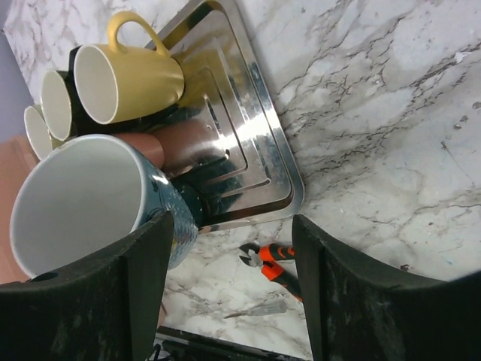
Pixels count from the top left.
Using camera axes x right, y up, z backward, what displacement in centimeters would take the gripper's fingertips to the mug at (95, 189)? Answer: (-9.7, 1.4, -5.7)
